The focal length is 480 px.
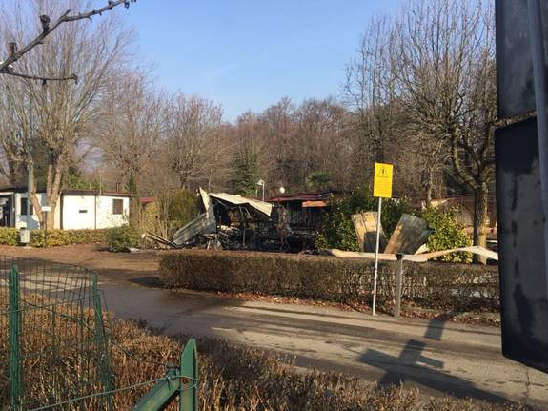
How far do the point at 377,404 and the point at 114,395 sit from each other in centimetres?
180

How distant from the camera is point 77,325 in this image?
173 inches

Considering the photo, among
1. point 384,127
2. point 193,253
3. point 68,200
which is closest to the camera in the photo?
point 193,253

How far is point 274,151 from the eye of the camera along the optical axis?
5901 centimetres

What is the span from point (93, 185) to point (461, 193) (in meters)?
35.7

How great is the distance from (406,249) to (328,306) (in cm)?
287

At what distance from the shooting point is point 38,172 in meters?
44.9

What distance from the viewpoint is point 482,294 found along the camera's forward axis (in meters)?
9.04

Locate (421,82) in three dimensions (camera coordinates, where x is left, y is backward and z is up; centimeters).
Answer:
(-413, -1341, 344)

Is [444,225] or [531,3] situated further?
[444,225]

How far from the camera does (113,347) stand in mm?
4336

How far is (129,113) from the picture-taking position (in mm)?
35477

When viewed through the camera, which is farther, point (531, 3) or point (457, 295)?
point (457, 295)

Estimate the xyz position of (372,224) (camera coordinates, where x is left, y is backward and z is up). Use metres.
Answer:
(-2.54, -12.40, -0.49)

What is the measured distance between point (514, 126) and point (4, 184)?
65936 mm

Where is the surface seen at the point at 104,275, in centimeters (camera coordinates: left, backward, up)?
(537, -1505, -220)

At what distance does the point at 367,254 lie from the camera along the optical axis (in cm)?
1092

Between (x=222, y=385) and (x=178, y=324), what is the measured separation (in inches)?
203

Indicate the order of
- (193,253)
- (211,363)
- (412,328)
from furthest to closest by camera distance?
(193,253)
(412,328)
(211,363)

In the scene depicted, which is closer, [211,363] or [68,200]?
[211,363]

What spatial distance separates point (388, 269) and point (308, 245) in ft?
31.9

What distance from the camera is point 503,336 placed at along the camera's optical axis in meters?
1.75

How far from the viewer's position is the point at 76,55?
1021 inches
